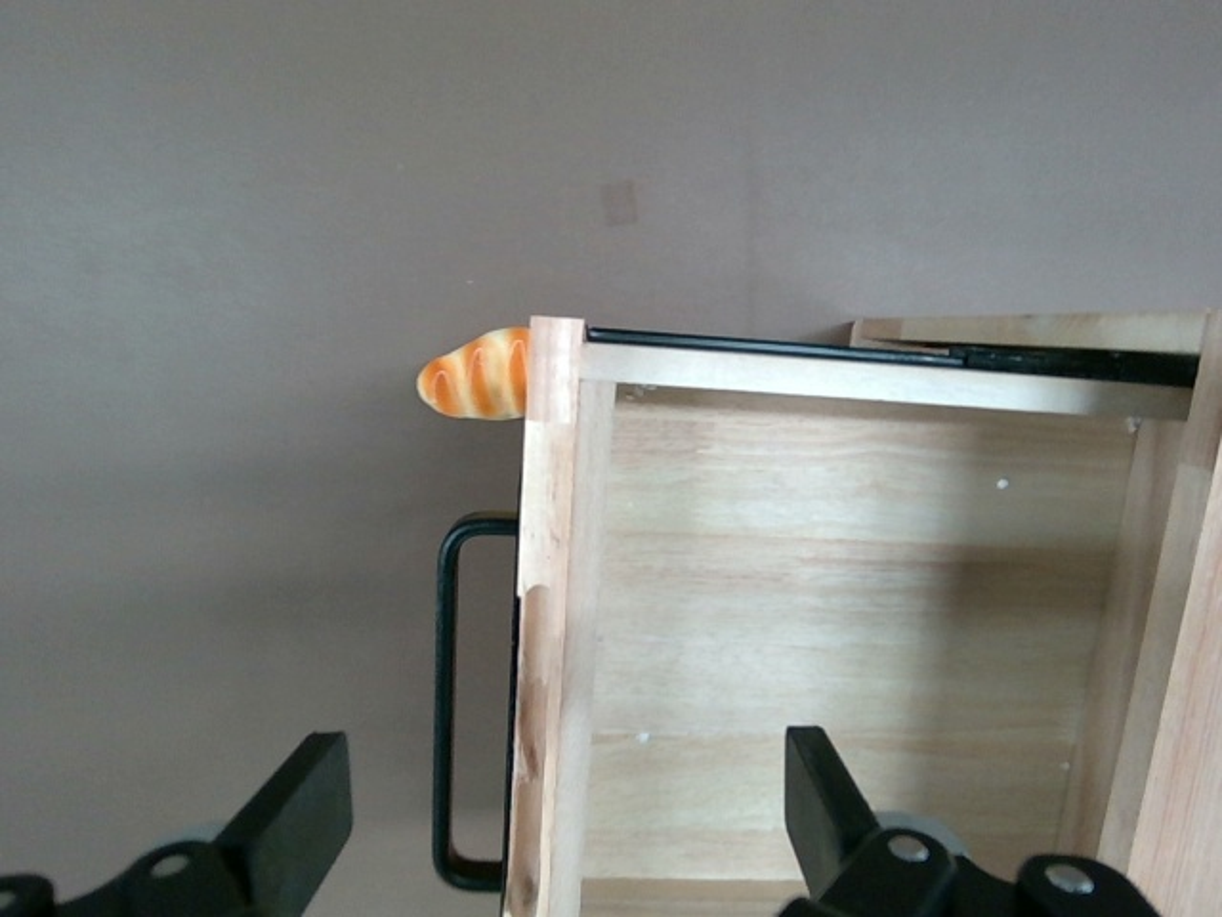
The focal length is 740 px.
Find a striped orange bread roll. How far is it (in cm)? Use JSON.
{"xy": [478, 381], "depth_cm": 50.2}
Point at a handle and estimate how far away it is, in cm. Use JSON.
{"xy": [464, 874], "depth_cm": 32.0}
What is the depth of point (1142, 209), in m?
0.55
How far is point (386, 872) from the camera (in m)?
0.61
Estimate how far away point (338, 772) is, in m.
0.14
